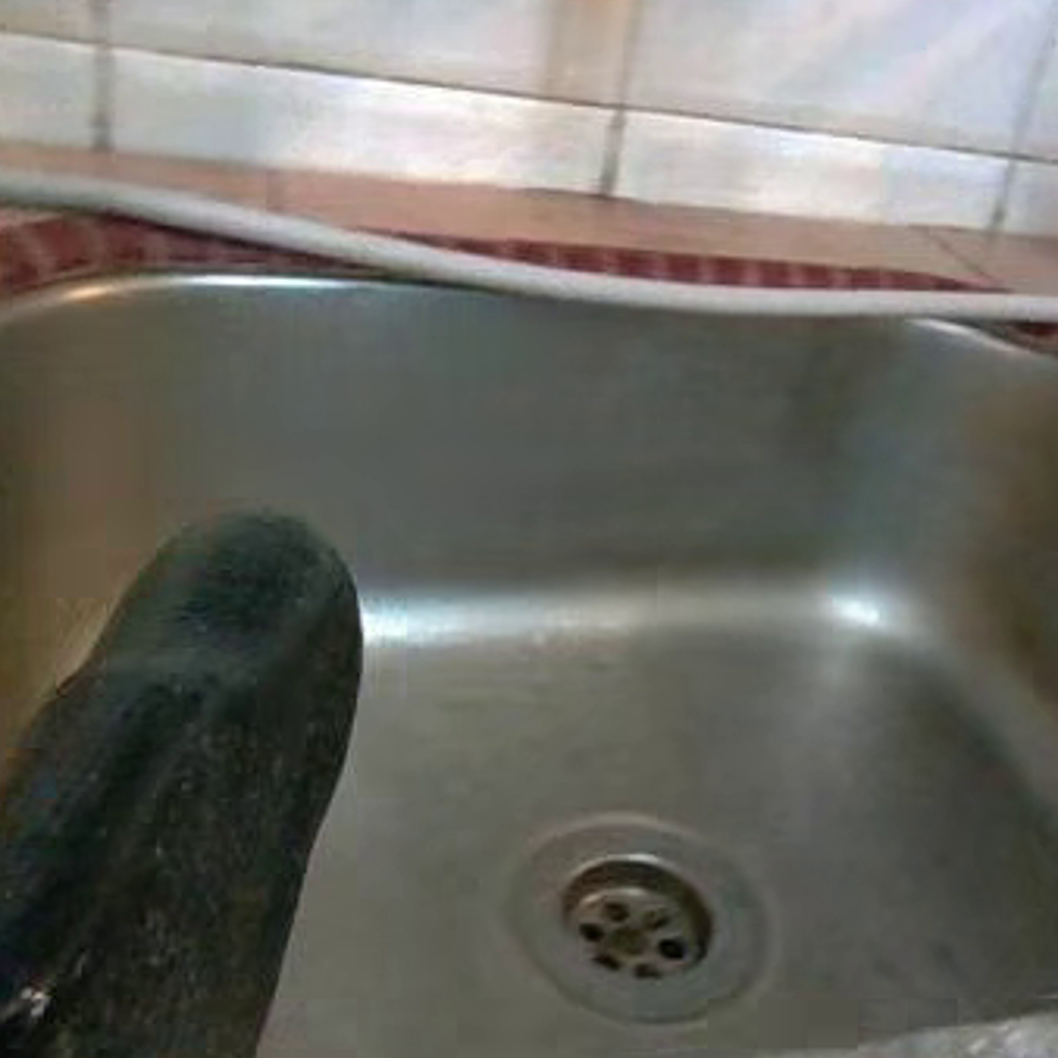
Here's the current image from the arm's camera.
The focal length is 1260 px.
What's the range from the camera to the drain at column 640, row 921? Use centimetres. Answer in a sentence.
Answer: The estimated depth of the drain at column 640, row 921 from the camera is 41.5 centimetres.
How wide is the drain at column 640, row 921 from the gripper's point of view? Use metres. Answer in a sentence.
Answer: The breadth of the drain at column 640, row 921 is about 0.083 metres.
